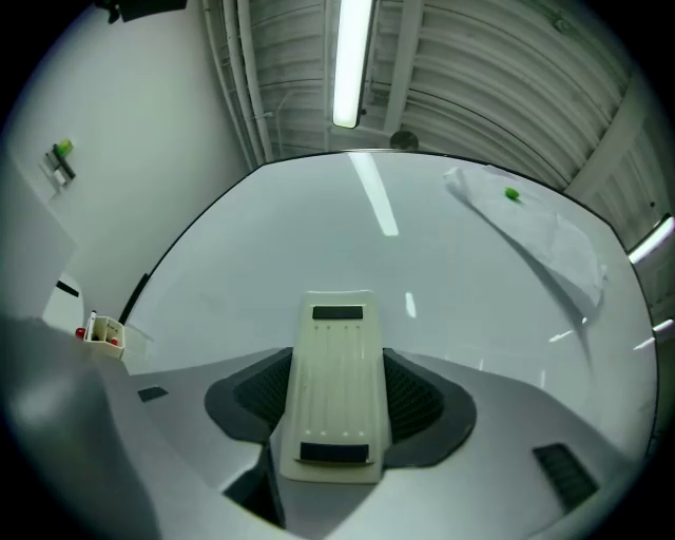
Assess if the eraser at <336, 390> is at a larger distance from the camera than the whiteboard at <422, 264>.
No
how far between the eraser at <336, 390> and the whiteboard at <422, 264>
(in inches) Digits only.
5.6
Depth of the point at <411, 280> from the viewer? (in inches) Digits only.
6.0
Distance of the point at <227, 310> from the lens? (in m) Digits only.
0.179
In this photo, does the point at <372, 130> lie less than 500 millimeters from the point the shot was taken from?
No
